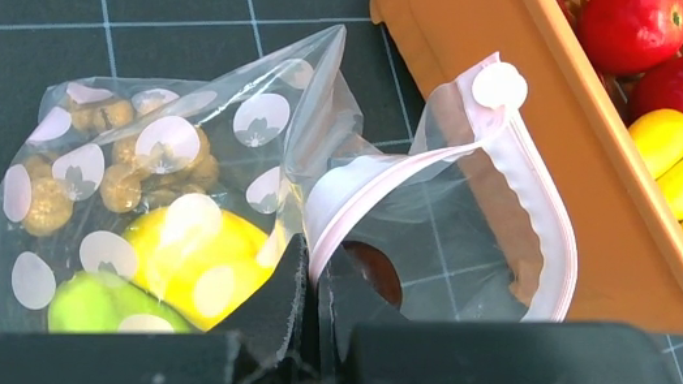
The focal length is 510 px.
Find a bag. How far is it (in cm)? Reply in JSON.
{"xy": [154, 199], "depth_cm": 30.0}
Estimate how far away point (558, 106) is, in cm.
27.4
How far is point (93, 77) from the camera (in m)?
0.34
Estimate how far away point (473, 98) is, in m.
0.15
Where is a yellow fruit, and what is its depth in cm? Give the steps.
Pixel: (664, 134)
Edges: (646, 114), (679, 157)
Size in the image = √((679 - 646)² + (157 - 114)²) = 54 px
Real size ≈ 3.5 cm
Distance = focal length × real size / size in the image = 510 × 3.5 / 54 = 33.1 cm
